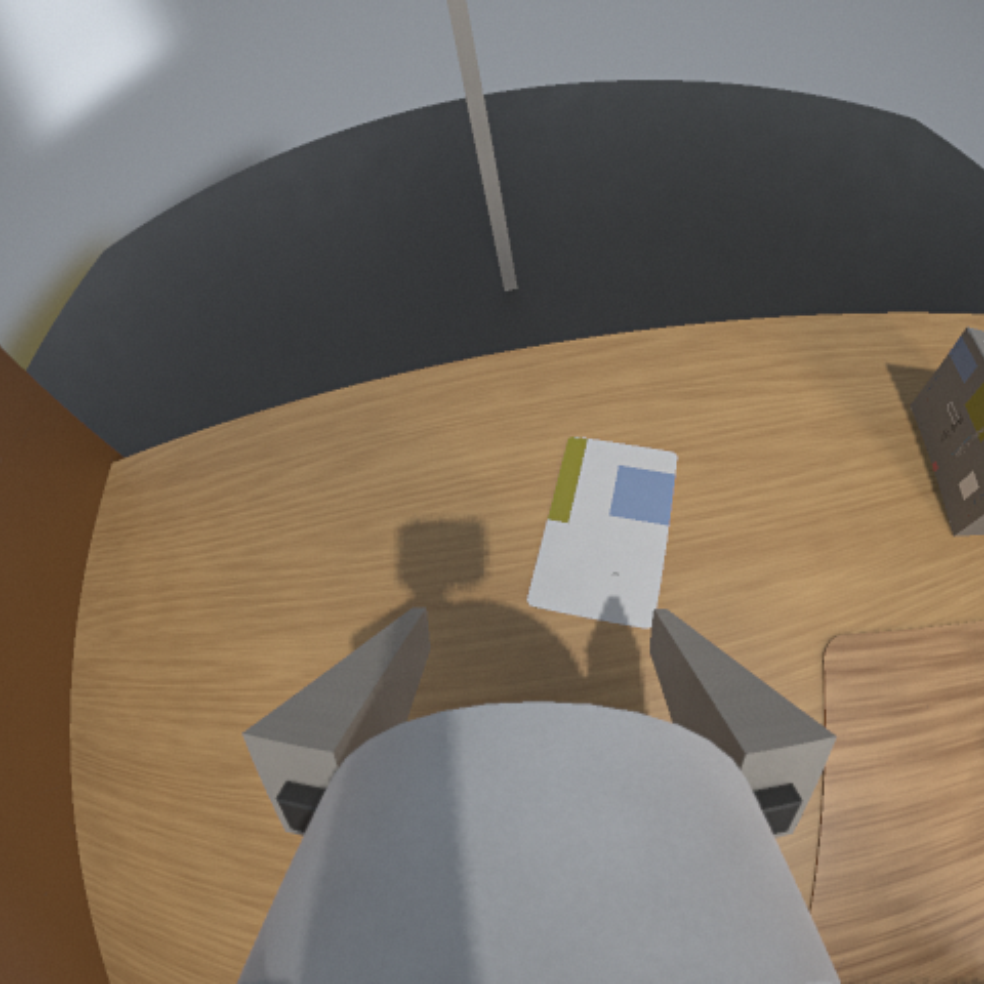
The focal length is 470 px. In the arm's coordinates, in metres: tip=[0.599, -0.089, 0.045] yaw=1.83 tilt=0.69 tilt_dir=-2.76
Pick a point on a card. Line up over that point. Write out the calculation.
Card: at (605, 534)
Spot straight below the gripper: (551, 652)
Error right in the picture ≈ 0.024 m
Error up in the picture ≈ 0.052 m
Picture right, in the arm's axes = (cos(yaw), sin(yaw)) = (cos(1.83), sin(1.83)) = (-0.256, 0.967)
Picture up, in the arm's axes = (-sin(yaw), cos(yaw)) = (-0.967, -0.256)
Move = error right * picture right + error up * picture up = 0.024 * (-0.256, 0.967) + 0.052 * (-0.967, -0.256) = (-0.056, 0.010) m
New position = tip + move = (0.599, -0.089) + (-0.056, 0.010) = (0.543, -0.079) m
Distance to move = sqrt((-0.056)^2 + 0.010^2) = 0.057 m
Lined up to begin with (within 0.02 m)? 0.057 >= 0.02, so no
